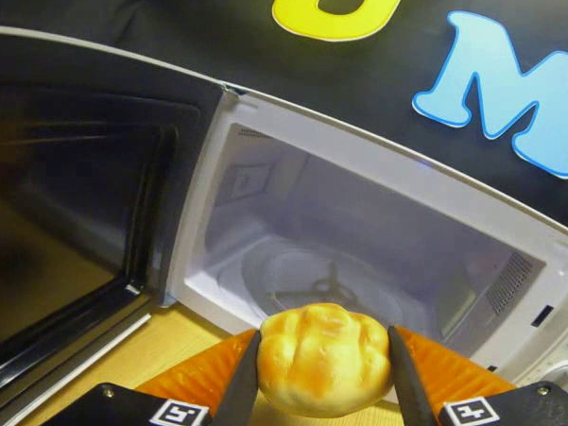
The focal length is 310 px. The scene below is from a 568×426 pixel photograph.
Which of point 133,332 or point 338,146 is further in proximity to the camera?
point 133,332

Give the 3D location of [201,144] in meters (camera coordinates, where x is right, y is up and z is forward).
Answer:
(-0.064, 0.059, 0.226)

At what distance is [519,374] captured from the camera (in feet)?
0.464

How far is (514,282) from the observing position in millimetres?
176

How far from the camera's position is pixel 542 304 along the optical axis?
0.144 metres

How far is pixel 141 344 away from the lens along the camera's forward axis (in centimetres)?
24.5

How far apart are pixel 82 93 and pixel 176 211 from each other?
145 millimetres

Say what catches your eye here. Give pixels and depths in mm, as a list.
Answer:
- bun (327, 371): 107 mm

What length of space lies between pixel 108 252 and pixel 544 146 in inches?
24.93

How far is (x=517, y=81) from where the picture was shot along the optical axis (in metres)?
0.383

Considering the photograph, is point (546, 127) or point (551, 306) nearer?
point (551, 306)

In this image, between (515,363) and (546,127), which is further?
(546,127)

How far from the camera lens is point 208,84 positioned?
0.647ft

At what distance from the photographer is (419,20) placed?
0.439 metres

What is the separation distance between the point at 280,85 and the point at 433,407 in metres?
0.615

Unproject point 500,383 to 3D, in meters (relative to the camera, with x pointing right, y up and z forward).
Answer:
(0.070, -0.068, 0.069)

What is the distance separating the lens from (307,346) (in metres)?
0.118
